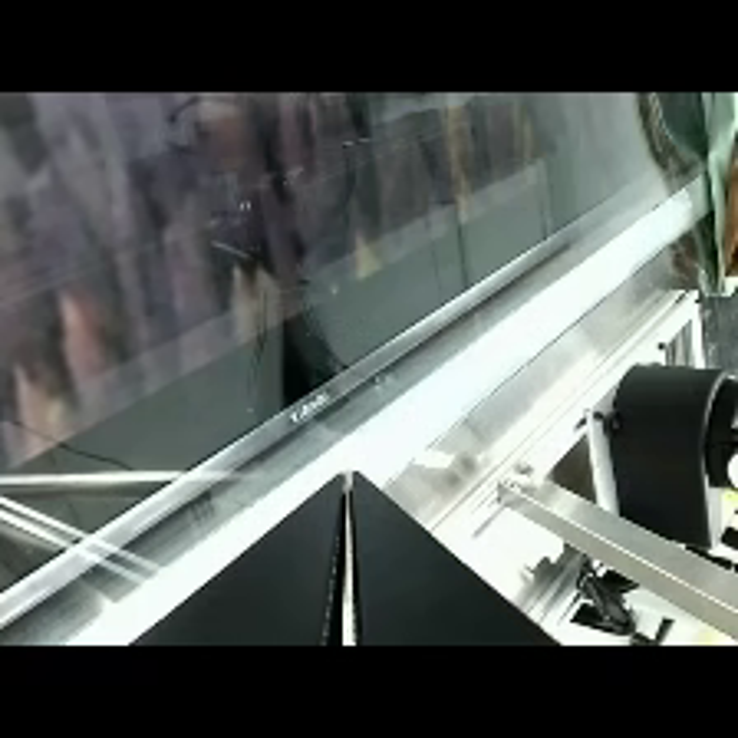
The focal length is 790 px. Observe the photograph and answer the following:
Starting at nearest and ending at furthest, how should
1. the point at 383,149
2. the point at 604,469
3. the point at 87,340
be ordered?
1. the point at 87,340
2. the point at 383,149
3. the point at 604,469

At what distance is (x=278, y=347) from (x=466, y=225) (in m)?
0.181

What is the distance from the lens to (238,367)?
38.6cm

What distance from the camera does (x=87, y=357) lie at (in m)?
0.324

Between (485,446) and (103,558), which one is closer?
(103,558)

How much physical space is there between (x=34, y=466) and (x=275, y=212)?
167mm

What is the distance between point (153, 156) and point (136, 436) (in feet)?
0.396

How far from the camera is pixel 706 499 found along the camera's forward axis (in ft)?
1.932

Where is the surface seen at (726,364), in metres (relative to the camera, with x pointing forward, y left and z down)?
(0.898, -0.434, -0.020)

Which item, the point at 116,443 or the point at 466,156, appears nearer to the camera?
the point at 116,443

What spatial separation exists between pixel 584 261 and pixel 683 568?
0.900 ft

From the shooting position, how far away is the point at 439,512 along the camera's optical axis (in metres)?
0.498

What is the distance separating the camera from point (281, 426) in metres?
0.411

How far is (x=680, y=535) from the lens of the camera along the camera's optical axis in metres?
0.622

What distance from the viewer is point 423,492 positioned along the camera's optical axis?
48.4 centimetres

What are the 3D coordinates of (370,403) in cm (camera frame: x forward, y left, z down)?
(45.4, -1.5, 1.3)

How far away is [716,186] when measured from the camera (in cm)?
78.1

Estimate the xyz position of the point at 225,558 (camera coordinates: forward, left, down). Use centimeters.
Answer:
(37.0, 5.5, 8.3)

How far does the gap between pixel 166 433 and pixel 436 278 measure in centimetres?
21.7

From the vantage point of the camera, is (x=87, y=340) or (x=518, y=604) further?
(x=518, y=604)

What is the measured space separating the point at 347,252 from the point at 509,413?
0.189m

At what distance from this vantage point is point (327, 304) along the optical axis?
16.86 inches

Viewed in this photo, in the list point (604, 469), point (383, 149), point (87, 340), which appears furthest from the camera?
point (604, 469)
